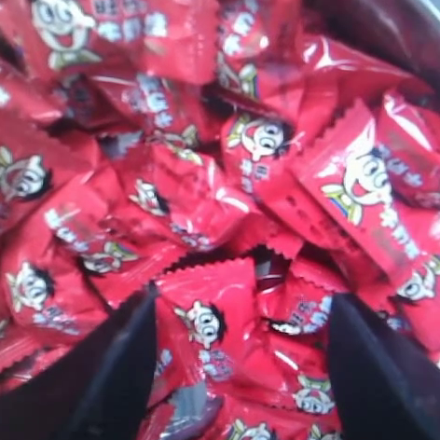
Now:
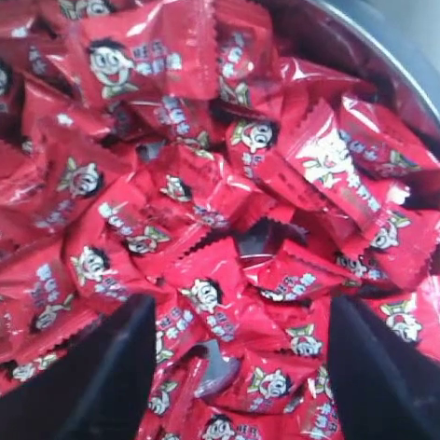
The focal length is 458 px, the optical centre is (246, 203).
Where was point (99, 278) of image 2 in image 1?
[39, 306]
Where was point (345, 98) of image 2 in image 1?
[388, 98]
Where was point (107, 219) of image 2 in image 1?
[55, 231]
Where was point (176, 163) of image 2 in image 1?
[150, 166]
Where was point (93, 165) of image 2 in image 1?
[38, 158]
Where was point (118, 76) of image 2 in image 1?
[72, 39]
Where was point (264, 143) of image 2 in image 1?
[271, 149]
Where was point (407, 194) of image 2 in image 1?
out of view
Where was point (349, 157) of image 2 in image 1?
[386, 184]
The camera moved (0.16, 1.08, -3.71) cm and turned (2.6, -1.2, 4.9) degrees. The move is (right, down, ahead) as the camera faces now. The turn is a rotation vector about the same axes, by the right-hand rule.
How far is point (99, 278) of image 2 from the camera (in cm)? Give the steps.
In image 1: (39, 306)
Lens distortion: small
Without the rotation = (39, 306) rotated by (-2.6, 1.2, -4.9) degrees = (58, 344)
Parallax in y = 344 - 278 = 66 px
Pixels from centre = 344 - 203 = 141 px
Depth = (focal length * move down - pixels from centre * move ahead) / parallax = (458 * 1.08 - 141 * (-3.71)) / 66 = (494.64 - (-523.11)) / 66 = 1017.75 / 66 = 15.4 cm
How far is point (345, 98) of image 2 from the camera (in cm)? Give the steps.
In image 1: (388, 98)
Lens distortion: small
Without the rotation = (388, 98) rotated by (-2.6, 1.2, -4.9) degrees = (389, 107)
Parallax in x = 389 - 345 = 44 px
Pixels from centre = 389 - 246 = 143 px
Depth = (focal length * move right - pixels from centre * move ahead) / parallax = (458 * 0.16 - 143 * (-3.71)) / 44 = (73.28 - (-530.53)) / 44 = 603.81 / 44 = 13.7 cm
